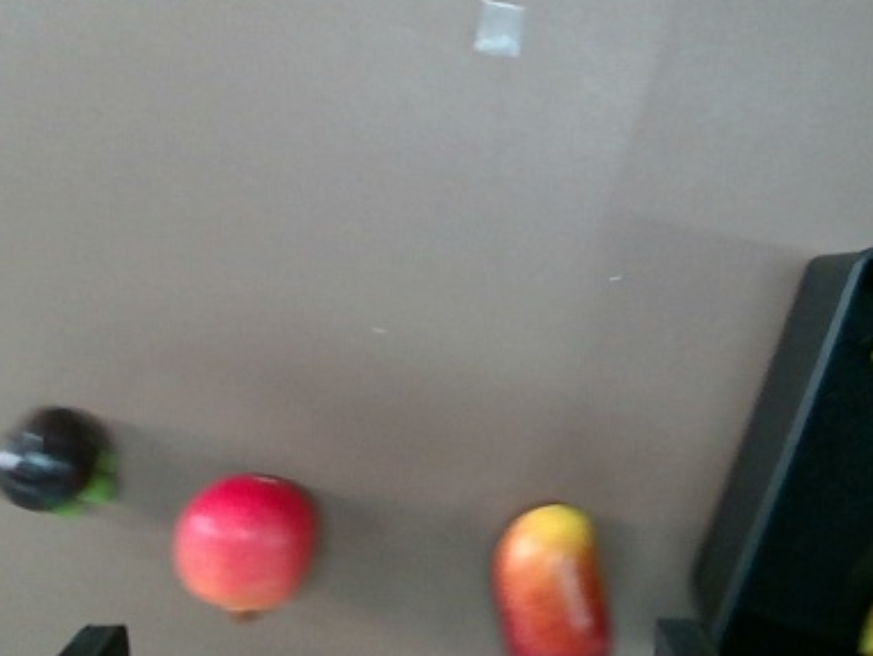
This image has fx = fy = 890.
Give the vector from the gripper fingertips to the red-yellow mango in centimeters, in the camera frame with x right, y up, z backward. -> (6.6, -10.5, -34.2)
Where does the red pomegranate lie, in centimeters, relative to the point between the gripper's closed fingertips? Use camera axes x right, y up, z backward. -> (-10.6, -7.0, -33.2)
